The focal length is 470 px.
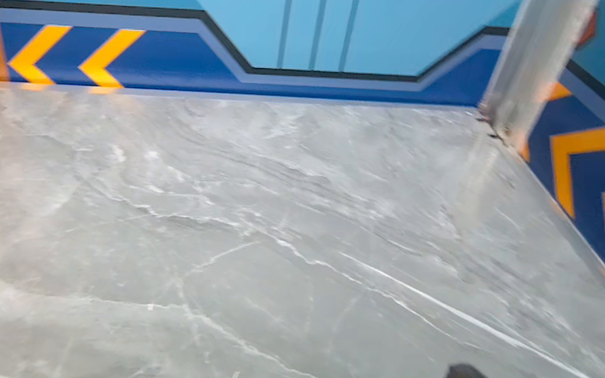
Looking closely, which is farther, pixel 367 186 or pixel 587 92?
pixel 587 92

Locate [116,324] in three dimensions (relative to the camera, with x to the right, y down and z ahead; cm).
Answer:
(-12.3, 8.2, 30.4)

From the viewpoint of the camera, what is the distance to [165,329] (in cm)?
30.9

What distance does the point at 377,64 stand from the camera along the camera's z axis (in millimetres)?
565

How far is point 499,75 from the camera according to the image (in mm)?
592

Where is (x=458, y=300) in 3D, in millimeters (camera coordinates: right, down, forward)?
(105, 70, 378)

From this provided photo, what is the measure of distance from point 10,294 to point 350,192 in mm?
282

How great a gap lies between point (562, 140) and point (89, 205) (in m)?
0.480

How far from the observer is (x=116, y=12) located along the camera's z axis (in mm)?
470

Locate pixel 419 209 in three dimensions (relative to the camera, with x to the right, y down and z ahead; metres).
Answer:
(0.094, 0.013, 0.439)

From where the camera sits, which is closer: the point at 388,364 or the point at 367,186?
the point at 388,364

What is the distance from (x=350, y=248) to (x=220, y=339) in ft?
0.417

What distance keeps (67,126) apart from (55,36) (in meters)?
0.120

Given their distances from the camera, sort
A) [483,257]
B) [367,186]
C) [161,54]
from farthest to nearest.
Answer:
[161,54]
[367,186]
[483,257]

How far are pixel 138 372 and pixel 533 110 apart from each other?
499 mm

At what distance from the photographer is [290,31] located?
20.50 inches

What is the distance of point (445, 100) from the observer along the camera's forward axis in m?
0.612

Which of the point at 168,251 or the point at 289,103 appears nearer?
the point at 168,251

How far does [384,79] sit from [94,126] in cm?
33.8

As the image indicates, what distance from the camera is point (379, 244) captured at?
40.1 centimetres

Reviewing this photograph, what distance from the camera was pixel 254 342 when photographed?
0.318 m

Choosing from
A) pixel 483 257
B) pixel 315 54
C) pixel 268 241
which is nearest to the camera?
pixel 268 241

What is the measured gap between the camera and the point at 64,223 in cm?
35.0
